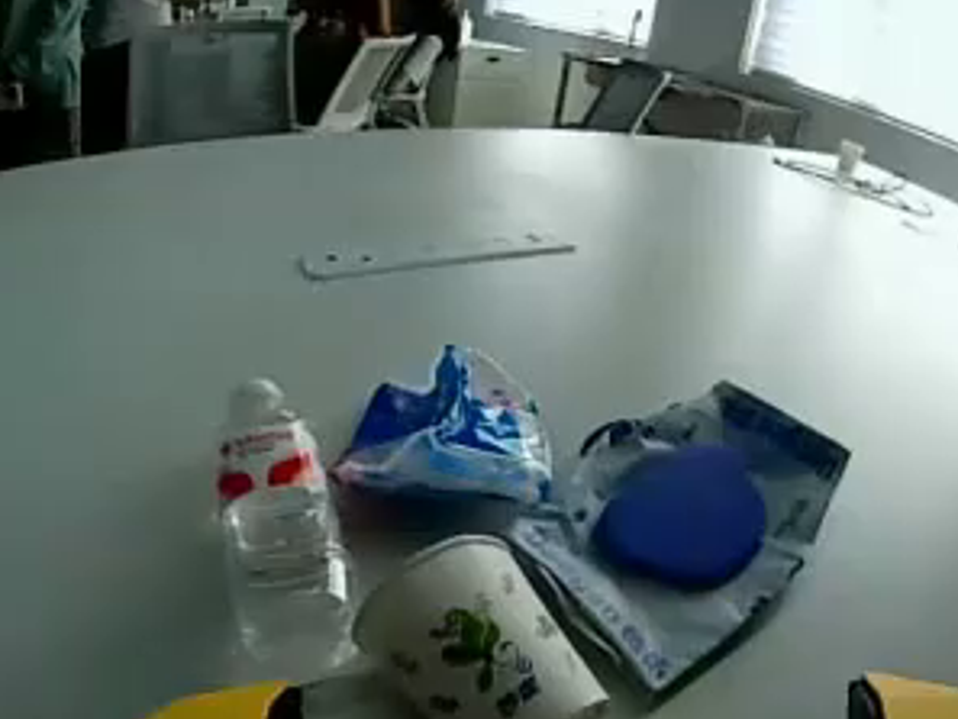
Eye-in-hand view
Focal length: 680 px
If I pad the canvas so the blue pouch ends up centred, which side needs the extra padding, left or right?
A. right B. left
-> A
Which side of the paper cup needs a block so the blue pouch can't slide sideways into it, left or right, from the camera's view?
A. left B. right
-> B
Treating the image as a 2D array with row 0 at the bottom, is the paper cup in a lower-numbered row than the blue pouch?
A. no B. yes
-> B
